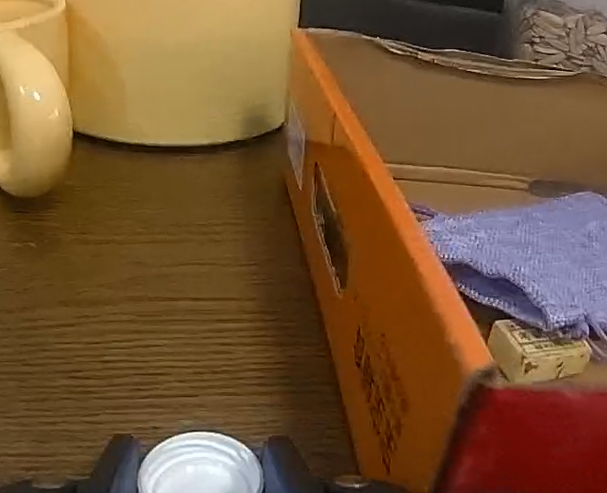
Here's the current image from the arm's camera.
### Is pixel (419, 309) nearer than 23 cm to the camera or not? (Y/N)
Y

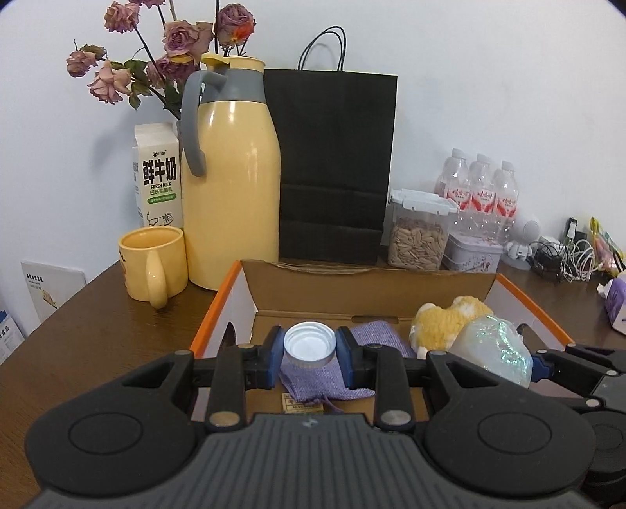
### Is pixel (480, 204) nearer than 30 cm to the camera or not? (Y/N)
N

